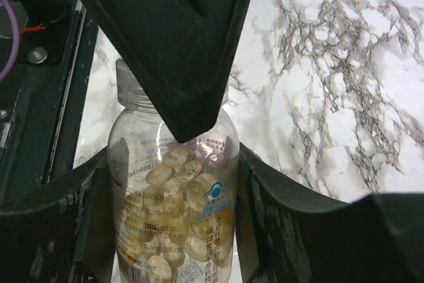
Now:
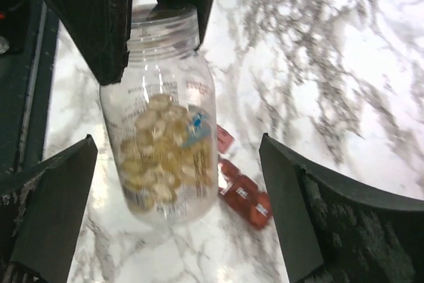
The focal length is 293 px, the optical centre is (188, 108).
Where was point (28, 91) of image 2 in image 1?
[63, 102]
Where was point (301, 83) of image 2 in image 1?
[337, 110]
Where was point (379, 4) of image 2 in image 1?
[422, 33]
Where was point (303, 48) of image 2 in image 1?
[340, 75]
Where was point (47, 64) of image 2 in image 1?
[82, 76]
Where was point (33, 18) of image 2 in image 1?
[72, 31]
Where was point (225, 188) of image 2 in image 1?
hidden
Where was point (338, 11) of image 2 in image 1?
[378, 38]
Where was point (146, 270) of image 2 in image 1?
out of view
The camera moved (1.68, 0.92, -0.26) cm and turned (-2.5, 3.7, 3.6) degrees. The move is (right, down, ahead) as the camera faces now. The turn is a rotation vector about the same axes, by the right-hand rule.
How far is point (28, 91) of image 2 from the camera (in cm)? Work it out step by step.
Match in image 1: (63, 102)
Lens distortion: small
Without the rotation = (63, 102) rotated by (2.5, -3.7, -3.6) degrees = (39, 98)
Parallax in x = 39 - 28 = 11 px
Pixels from centre = 39 - 188 = -149 px
Depth = (focal length * move right - pixels from centre * move ahead) / parallax = (293 * 1.68 - (-149) * (-0.26)) / 11 = (492.24 - 38.74) / 11 = 453.5 / 11 = 41.2 cm
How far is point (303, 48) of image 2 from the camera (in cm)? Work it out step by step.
Match in image 1: (340, 75)
Lens distortion: small
Without the rotation = (340, 75) rotated by (2.5, -3.7, -3.6) degrees = (315, 54)
Parallax in x = 315 - 303 = 12 px
Pixels from centre = 315 - 188 = 127 px
Depth = (focal length * move right - pixels from centre * move ahead) / parallax = (293 * 1.68 - 127 * (-0.26)) / 12 = (492.24 - (-33.02)) / 12 = 525.26 / 12 = 43.8 cm
